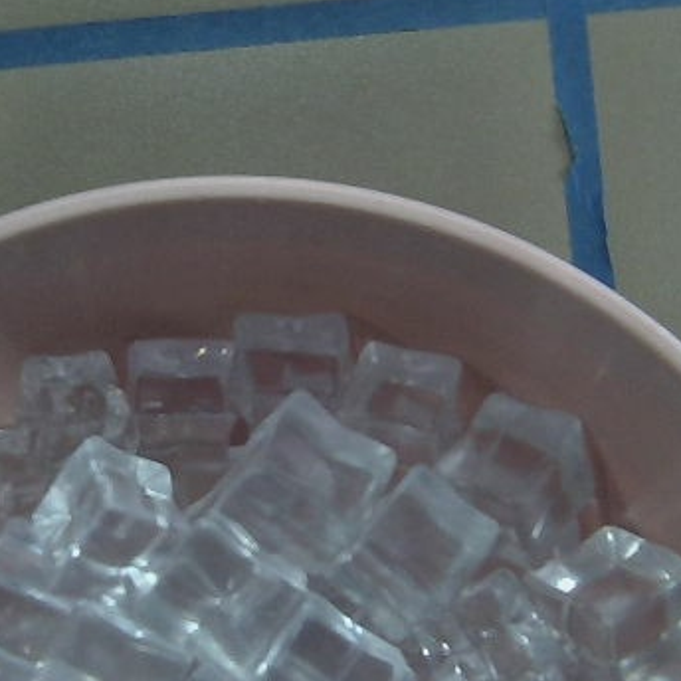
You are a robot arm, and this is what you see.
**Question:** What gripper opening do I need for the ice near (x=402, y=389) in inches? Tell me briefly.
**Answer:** That'd be about 0.9 in.

